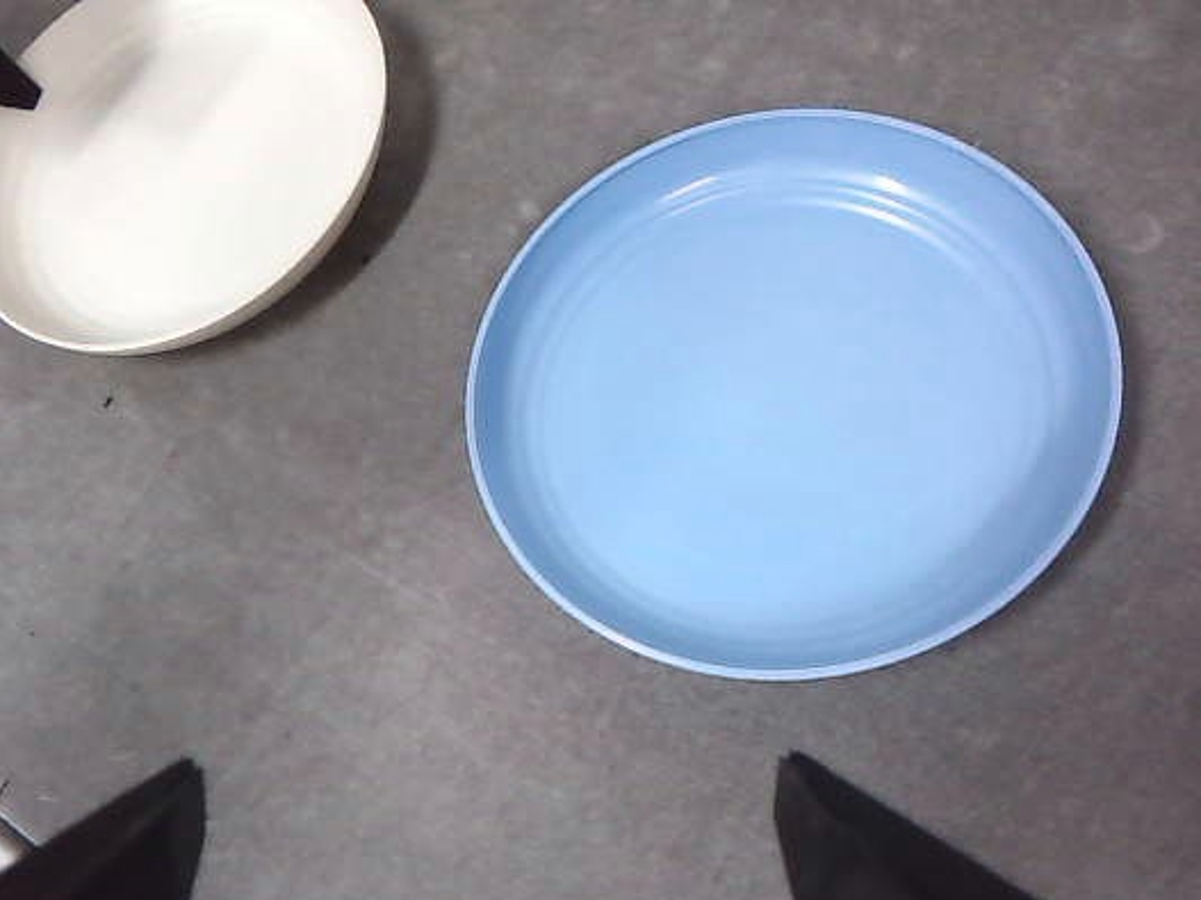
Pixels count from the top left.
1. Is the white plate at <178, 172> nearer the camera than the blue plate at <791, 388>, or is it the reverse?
the blue plate
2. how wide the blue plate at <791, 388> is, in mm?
201 mm
